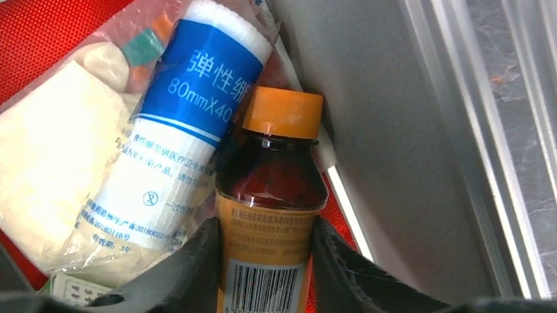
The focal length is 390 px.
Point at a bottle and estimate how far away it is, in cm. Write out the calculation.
Location: (271, 192)
Edge pixels: (219, 221), (313, 221)
Size in the image = 313 - 219 = 94 px
Real size ~ 3.2 cm
Depth = focal length * real size / size in the image = 390 * 3.2 / 94 = 13.3 cm
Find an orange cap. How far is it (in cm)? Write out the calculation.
Location: (285, 111)
Edge pixels: (248, 107), (319, 118)
Size in the image = sqrt((319 - 248)**2 + (118 - 107)**2) = 72 px
Real size ~ 2.5 cm
Depth = focal length * real size / size in the image = 390 * 2.5 / 72 = 13.5 cm
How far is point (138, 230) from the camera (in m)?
0.124
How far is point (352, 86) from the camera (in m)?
0.109
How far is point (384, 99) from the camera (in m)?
0.092
